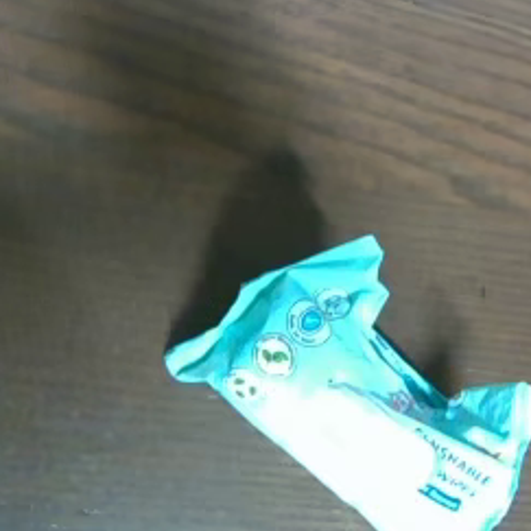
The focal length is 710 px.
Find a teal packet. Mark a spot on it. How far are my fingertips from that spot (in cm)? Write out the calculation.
Where the fingertips would meet: at (274, 451), depth: about 9.5 cm
Teal packet: at (414, 451), depth: about 21.1 cm
Forward = object depth - fingertip depth = 21.1 - 9.5 = 11.6 cm
Right of the fingertips: about 4.0 cm
Down from the fingertips: about 4.1 cm
Straight-line distance = sqrt(forward^2 + right^2 + down^2) = sqrt(11.6^2 + 4.0^2 + 4.1^2) = 12.9 cm
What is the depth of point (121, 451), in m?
0.23
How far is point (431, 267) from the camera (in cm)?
28.0
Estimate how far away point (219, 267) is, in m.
0.25
